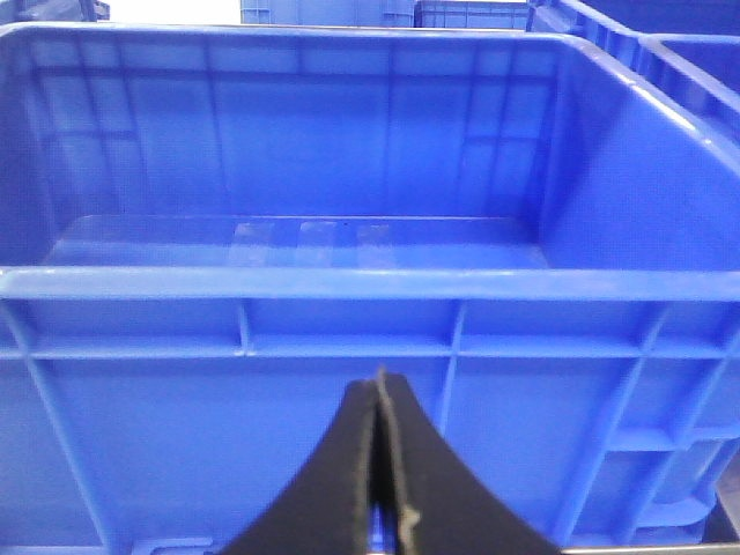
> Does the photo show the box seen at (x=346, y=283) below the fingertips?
no
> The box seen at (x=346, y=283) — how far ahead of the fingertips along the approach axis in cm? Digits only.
5.6
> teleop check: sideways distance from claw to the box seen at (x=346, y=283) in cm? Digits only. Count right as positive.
-0.8
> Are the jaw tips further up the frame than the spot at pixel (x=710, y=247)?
no
